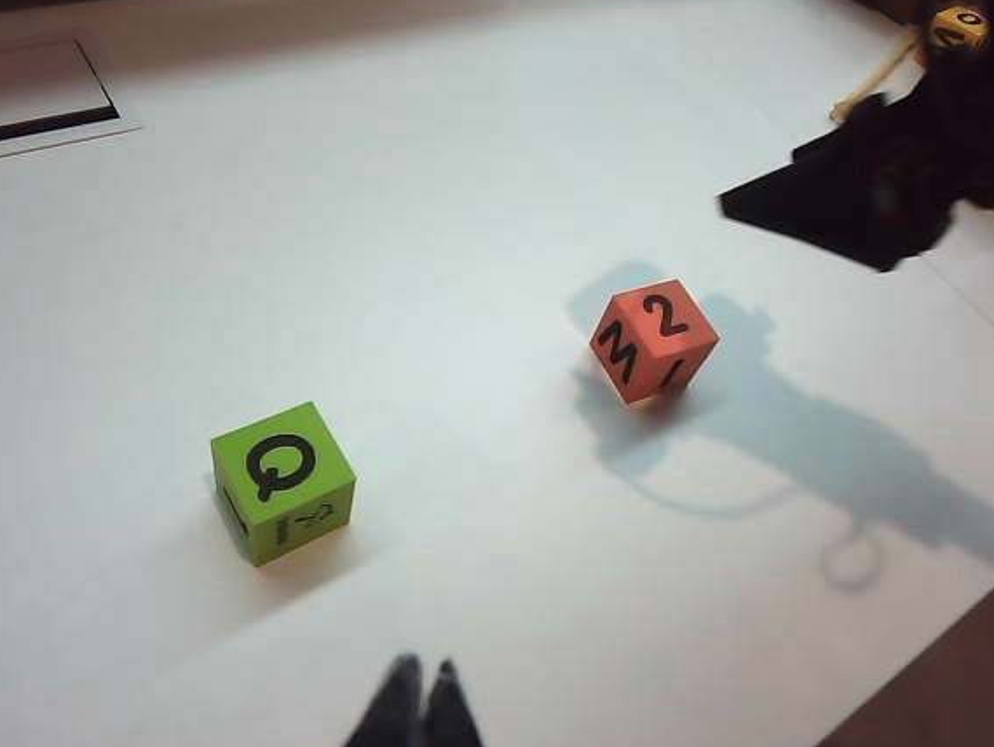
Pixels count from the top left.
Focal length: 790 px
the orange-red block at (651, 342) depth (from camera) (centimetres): 47
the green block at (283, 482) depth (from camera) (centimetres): 37
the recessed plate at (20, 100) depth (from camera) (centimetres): 55
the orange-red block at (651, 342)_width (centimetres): 7
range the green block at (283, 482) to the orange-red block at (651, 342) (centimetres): 23
